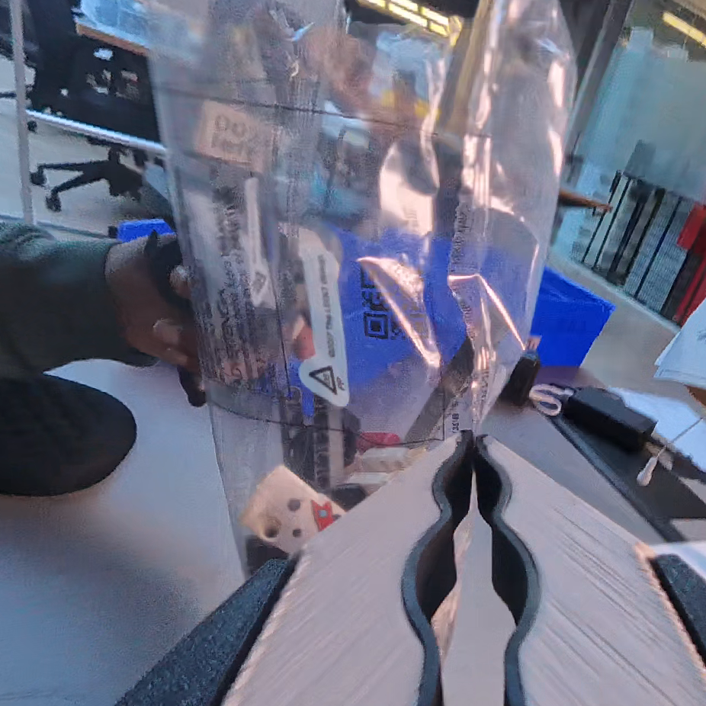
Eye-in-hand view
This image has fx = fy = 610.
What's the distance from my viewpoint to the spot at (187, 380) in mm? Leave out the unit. 381
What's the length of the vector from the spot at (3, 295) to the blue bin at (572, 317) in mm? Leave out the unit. 675
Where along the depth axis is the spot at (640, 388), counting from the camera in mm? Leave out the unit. 3187
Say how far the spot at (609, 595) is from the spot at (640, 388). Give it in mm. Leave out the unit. 3482
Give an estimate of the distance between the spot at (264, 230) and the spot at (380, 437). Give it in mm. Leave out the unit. 57
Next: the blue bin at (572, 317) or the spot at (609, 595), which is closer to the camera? spot at (609, 595)
